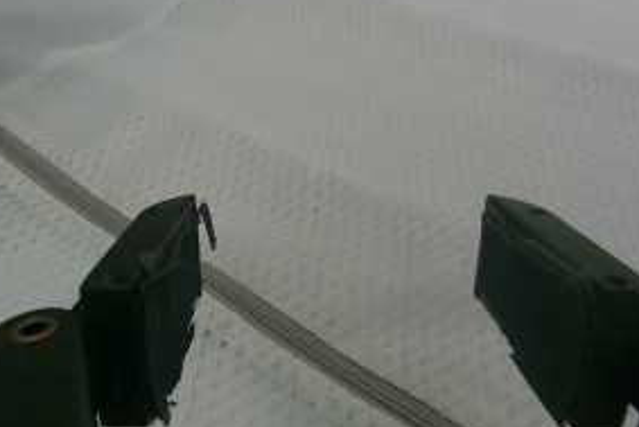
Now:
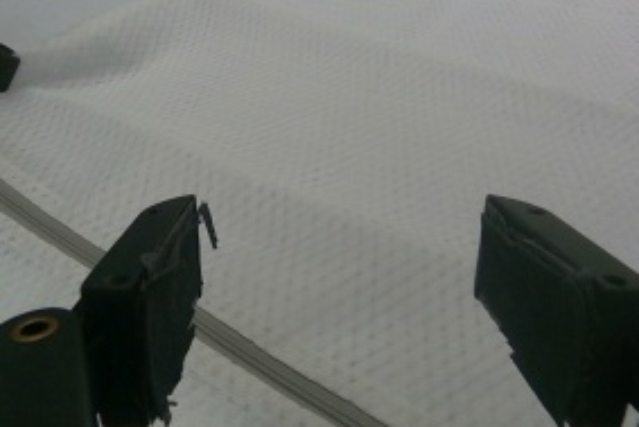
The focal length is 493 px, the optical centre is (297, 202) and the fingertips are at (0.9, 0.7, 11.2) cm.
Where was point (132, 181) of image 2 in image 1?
[182, 164]
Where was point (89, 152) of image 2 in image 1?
[137, 133]
